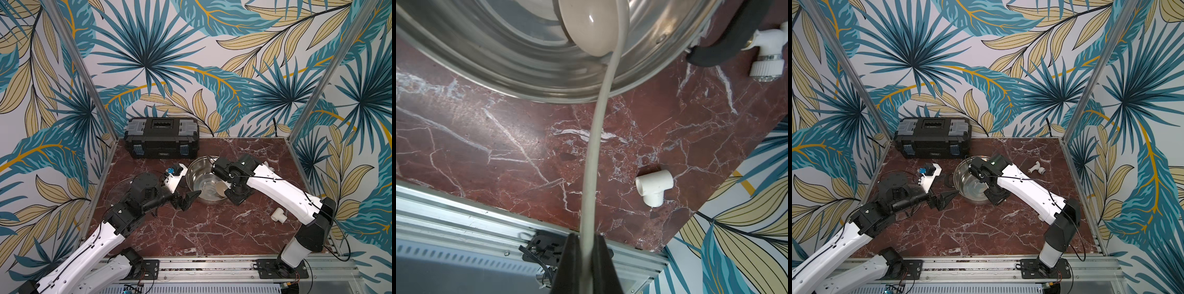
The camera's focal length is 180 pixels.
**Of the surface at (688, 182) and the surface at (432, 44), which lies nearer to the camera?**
That would be the surface at (432, 44).

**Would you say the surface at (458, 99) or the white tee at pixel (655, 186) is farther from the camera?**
The white tee at pixel (655, 186), it's more distant.

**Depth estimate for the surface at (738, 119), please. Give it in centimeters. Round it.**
Estimated at 36 cm.

